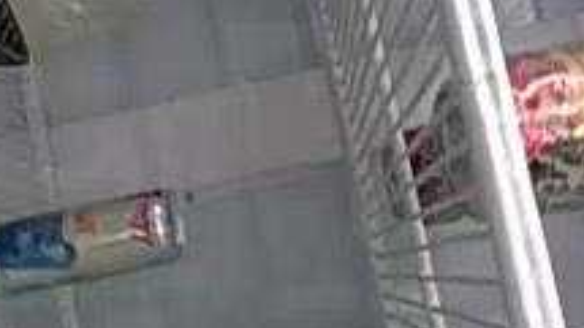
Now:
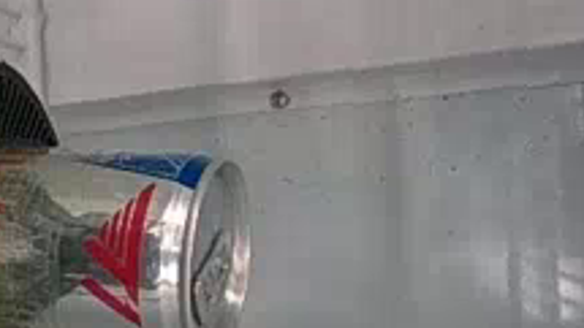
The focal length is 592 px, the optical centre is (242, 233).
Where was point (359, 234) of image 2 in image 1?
[242, 260]
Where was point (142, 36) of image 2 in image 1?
[114, 171]
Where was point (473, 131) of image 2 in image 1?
[289, 202]
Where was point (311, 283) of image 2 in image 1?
[221, 289]
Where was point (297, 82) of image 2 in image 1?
[200, 188]
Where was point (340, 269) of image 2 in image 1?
[235, 280]
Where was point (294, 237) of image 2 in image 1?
[209, 267]
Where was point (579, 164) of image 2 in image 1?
[338, 212]
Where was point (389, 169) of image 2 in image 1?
[252, 226]
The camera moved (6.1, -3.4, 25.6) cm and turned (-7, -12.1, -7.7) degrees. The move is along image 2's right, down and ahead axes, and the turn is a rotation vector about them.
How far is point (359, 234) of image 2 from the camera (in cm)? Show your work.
Match in image 1: (242, 260)
Lens distortion: small
Corrected for the turn = (242, 260) rotated by (7, 12.1, 7.7) degrees = (370, 196)
Disparity in y = 196 − 234 = -38 px
Pixels from centre = 196 − 233 = -37 px
Depth = (focal length × move down − pixels from centre × move ahead) / disparity = (592 × (-3.4) − (-37) × 25.6) / (-38) = (-2012.8 − (-947.2)) / (-38) = -1065.6 / (-38) = 28.0 cm
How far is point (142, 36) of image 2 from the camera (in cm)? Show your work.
Match in image 1: (114, 171)
Lens distortion: small
Corrected for the turn = (114, 171) rotated by (7, 12.1, 7.7) degrees = (254, 90)
Disparity in x = 254 − 142 = 112 px
Pixels from centre = 254 − 242 = 12 px
Depth = (focal length × move right − pixels from centre × move ahead) / disparity = (592 × 6.1 − 12 × 25.6) / 112 = (3611.2 − 307.2) / 112 = 3304 / 112 = 29.5 cm
